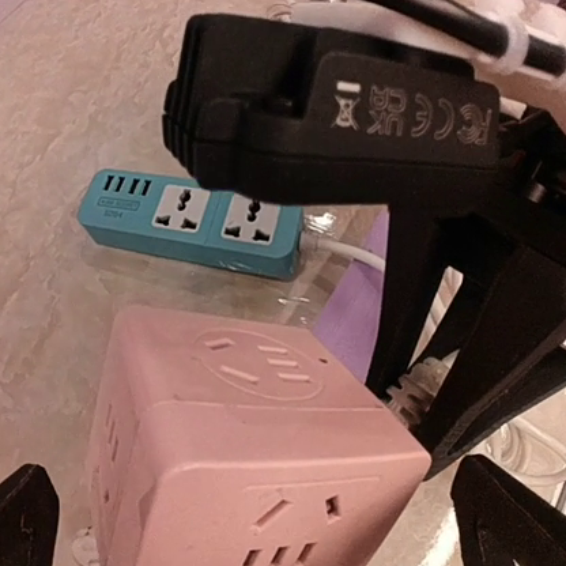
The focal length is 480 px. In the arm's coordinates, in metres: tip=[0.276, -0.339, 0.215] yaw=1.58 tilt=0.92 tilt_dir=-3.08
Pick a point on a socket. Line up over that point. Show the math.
Socket: pixel (261, 446)
Going straight down, the gripper lands at: (252, 492)
Error right in the image ~ 0.003 m
Error up in the image ~ 0.008 m
Image right, in the arm's axes = (cos(yaw), sin(yaw)) = (cos(1.58), sin(1.58)) = (-0.009, 1.000)
Image up, in the arm's axes = (-sin(yaw), cos(yaw)) = (-1.000, -0.009)
Move = error right * image right + error up * image up = 0.003 * (-0.009, 1.000) + 0.008 * (-1.000, -0.009) = (-0.008, 0.003) m
New position = tip + move = (0.276, -0.339) + (-0.008, 0.003) = (0.268, -0.336) m
Distance to move = sqrt((-0.008)**2 + 0.003**2) = 0.009 m
Lined up before moving (within 0.02 m)? 0.009 < 0.02, so yes
